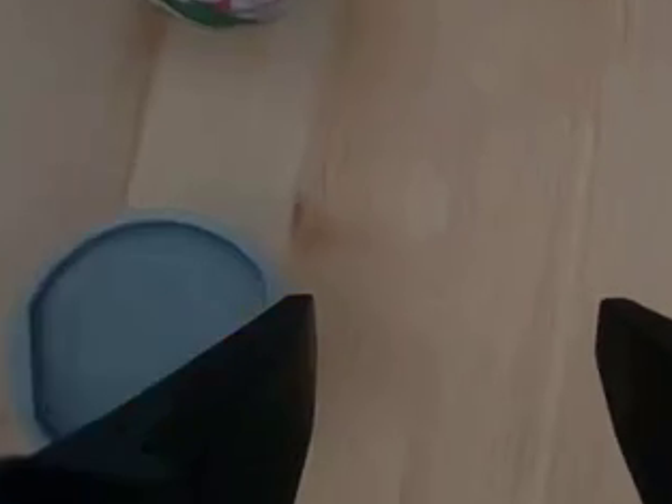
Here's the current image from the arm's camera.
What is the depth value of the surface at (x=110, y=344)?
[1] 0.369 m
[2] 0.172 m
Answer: [2] 0.172 m
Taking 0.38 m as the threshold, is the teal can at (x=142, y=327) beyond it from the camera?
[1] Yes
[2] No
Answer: [2] No
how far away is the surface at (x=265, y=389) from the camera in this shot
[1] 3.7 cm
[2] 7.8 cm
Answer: [2] 7.8 cm
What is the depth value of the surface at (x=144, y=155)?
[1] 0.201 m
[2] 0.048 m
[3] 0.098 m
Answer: [1] 0.201 m
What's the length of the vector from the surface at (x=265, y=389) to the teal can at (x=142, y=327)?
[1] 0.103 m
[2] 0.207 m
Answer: [1] 0.103 m
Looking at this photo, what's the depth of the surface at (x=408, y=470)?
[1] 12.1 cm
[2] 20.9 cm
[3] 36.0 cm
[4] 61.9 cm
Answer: [2] 20.9 cm
